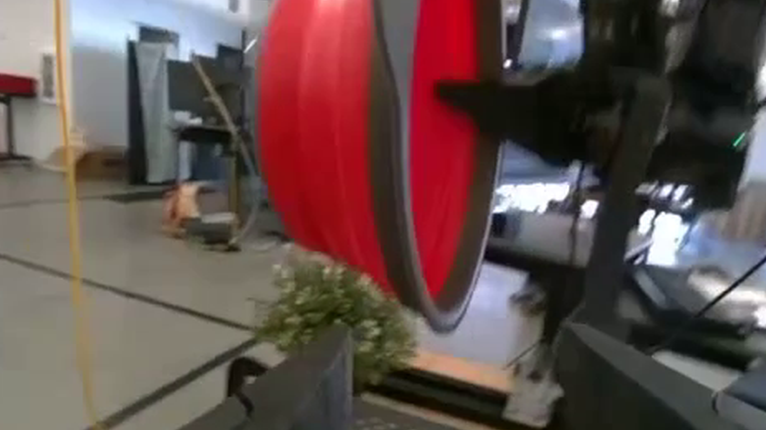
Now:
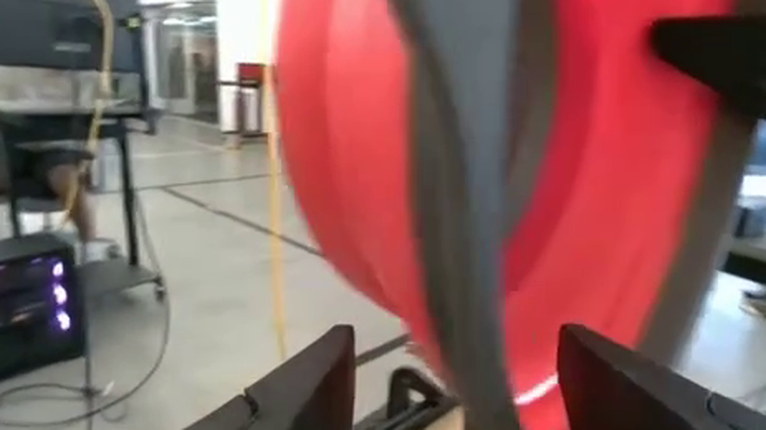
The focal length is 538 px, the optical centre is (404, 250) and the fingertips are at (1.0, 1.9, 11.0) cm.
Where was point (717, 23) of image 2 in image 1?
[472, 85]
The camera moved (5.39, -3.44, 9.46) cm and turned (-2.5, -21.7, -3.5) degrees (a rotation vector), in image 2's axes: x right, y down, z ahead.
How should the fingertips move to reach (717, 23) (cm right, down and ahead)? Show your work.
In image 1: (472, 85)
Lens distortion: small, but there's too little parallax to triangulate reliably
Depth ≈ 18.4 cm
Right of the camera ≈ 10.8 cm
Down from the camera ≈ -7.9 cm
From the fingertips = (right, down, depth) - fingertips = (10.8, -7.9, 18.4) - (1.0, 1.9, 11.0) = (9.8, -9.8, 7.4) cm
If I closed now, would that point be between the fingertips? no
